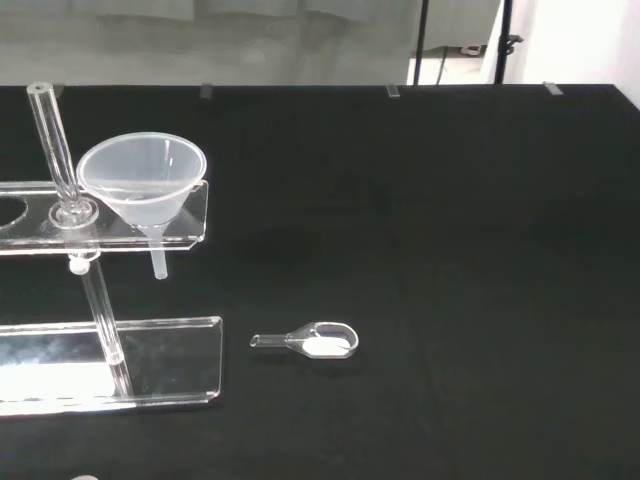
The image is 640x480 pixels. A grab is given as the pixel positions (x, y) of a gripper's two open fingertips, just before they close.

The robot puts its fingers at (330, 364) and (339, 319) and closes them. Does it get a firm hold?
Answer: Yes

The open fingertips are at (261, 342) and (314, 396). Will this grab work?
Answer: No

